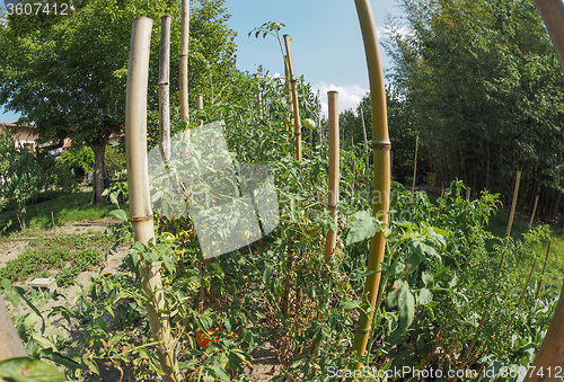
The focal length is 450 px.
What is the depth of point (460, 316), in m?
1.900
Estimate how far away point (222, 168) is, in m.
1.874
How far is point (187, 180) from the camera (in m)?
1.870
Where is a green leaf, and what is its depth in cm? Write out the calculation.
Location: (406, 307)
Endpoints: (406, 283), (406, 328)
Apparent span = 328 - 283 = 45 px
Actual span ≈ 12.0 cm
Distance = focal length * actual span / apparent span = 450 * 12.0 / 45 = 120.0 cm
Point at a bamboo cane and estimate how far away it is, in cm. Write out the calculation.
Location: (332, 170)
Endpoints: (327, 258), (334, 91)
Apparent span = sqrt((334 - 327)^2 + (258 - 91)^2) = 167 px
Actual span ≈ 63.1 cm
Distance = focal length * actual span / apparent span = 450 * 63.1 / 167 = 170.0 cm
